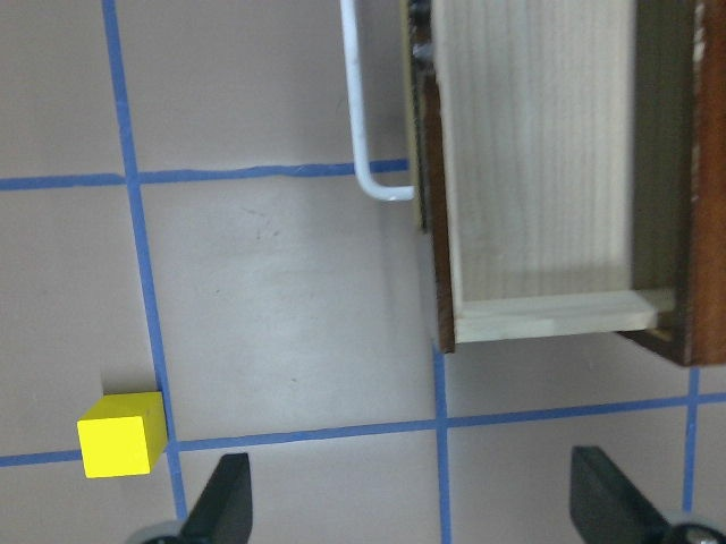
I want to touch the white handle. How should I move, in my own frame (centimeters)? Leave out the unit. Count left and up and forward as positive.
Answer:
1.1, 9.0, 14.1
